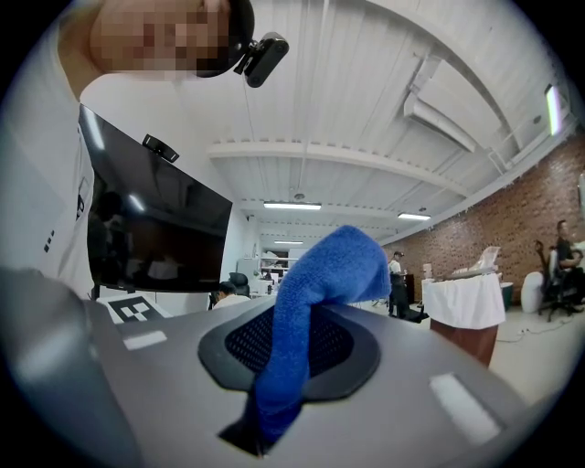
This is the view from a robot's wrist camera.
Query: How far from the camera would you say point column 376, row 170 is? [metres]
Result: It's about 2.10 m away.
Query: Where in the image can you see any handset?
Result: No handset in view, so I can't say.
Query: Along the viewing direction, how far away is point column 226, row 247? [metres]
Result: I'd estimate 2.56 m.
